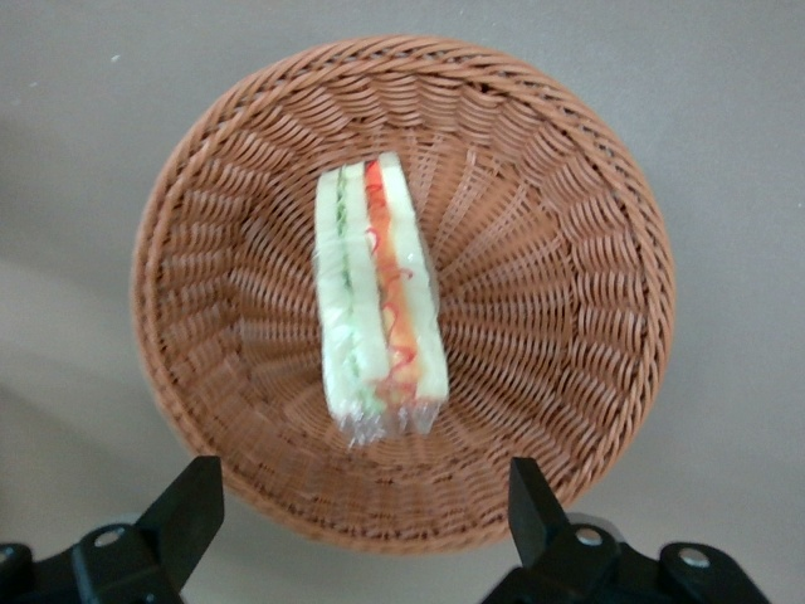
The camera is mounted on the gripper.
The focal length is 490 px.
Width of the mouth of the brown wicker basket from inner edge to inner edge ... 27.4 cm
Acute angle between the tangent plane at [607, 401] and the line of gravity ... 31°
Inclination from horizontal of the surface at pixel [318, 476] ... 59°
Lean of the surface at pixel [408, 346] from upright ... 41°
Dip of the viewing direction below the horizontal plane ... 74°
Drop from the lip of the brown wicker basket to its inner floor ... 4.5 cm
